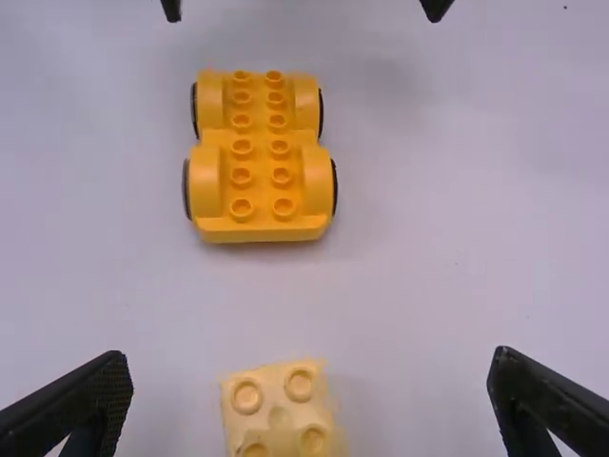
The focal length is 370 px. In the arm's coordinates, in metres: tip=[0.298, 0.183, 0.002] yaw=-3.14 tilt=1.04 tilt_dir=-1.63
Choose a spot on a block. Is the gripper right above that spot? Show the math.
Block: at (282, 410)
Where the gripper would land: (301, 387)
Error right in the picture ≈ -0.005 m
Error up in the picture ≈ -0.006 m
Picture right, in the arm's axes = (cos(yaw), sin(yaw)) = (cos(-3.14), sin(-3.14)) = (-1.000, -0.002)
Picture up, in the arm's axes = (-sin(yaw), cos(yaw)) = (0.002, -1.000)
Move = error right · picture right + error up · picture up = -0.005 · (-1.000, -0.002) + (-0.006) · (0.002, -1.000) = (0.005, 0.006) m
Target = tip + move = (0.298, 0.183) + (0.005, 0.006) = (0.303, 0.189) m
Distance to move = √(0.005² + 0.006²) = 0.008 m
Lined up (within 0.02 m)? 0.008 < 0.02, so yes
